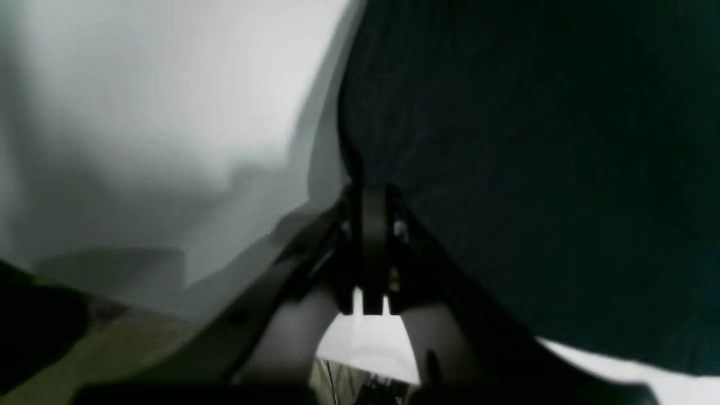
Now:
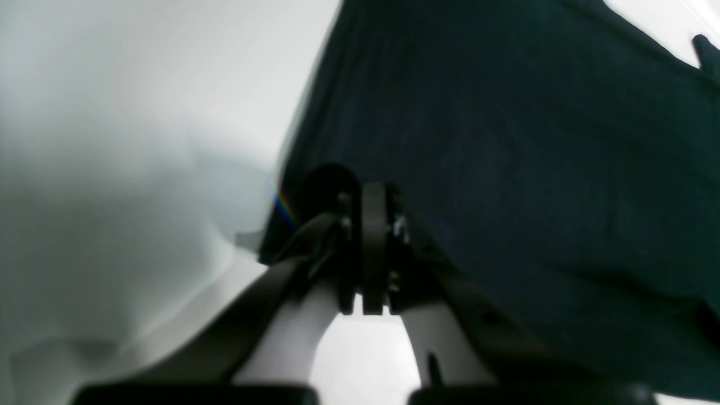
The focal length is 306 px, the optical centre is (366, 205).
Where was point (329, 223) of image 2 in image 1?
on the gripper
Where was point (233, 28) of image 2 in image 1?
out of view
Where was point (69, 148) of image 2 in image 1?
out of view
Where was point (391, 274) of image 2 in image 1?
on the gripper
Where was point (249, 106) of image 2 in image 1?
out of view
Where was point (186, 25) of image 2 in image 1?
out of view
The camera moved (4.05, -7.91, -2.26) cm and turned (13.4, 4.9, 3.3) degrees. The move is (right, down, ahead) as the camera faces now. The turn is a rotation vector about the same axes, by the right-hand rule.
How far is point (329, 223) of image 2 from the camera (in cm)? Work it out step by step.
Match in image 1: it moves with the camera, so can't triangulate
Depth by eye ≈ 9.5 cm
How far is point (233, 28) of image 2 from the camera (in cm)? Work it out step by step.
Match in image 1: out of view, so can't triangulate
Depth by eye ≈ 20.2 cm
